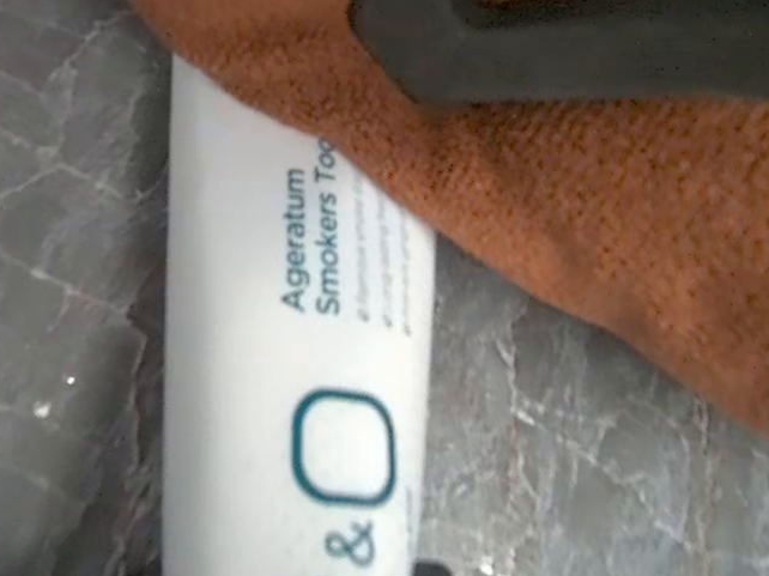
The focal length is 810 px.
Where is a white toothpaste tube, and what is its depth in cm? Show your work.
Pixel: (298, 262)
Opposite edges: (164, 488), (419, 493)
Apparent size = sqrt((419 - 164)^2 + (493 - 488)^2) = 255 px
Real size ≈ 2.9 cm
Depth = focal length * real size / apparent size = 810 * 2.9 / 255 = 9.2 cm
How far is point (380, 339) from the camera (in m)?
0.096
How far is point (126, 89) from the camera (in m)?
0.118
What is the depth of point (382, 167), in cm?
10.3
